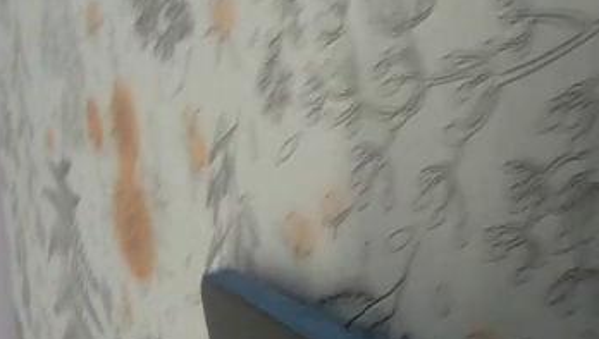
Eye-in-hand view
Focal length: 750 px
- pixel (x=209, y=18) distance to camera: 22.6 centimetres
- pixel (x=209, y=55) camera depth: 22.9 centimetres
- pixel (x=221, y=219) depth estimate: 23.7 centimetres
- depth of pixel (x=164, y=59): 25.9 centimetres
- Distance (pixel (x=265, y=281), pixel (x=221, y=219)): 3.1 centimetres
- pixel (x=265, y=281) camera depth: 21.6 centimetres
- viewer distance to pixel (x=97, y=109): 33.0 centimetres
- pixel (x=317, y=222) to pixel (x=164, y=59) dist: 10.0 centimetres
